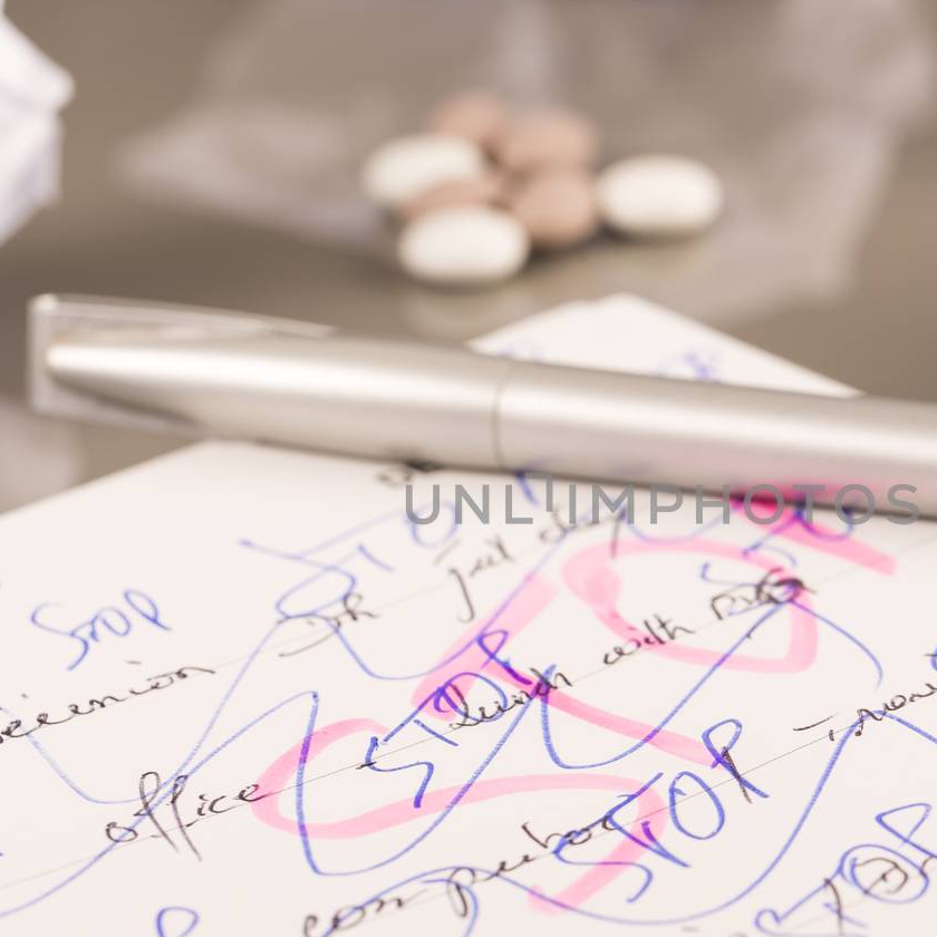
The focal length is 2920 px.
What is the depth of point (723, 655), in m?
0.243
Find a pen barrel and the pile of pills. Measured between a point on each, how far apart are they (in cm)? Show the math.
Pen barrel: pixel (910, 456), depth ≈ 25.5 cm
Pile of pills: pixel (523, 192), depth ≈ 32.6 cm
Difference across the image ≈ 4.8 cm
Depth difference = 32.6 - 25.5 = 7.1 cm
Total distance = sqrt(difference across the image^2 + depth difference^2) = sqrt(4.8^2 + 7.1^2) = 8.6 cm
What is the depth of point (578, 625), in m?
0.249
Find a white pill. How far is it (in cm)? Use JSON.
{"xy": [462, 247], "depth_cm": 31.0}
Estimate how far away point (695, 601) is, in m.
0.251
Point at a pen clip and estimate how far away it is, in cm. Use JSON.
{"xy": [127, 326], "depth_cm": 27.8}
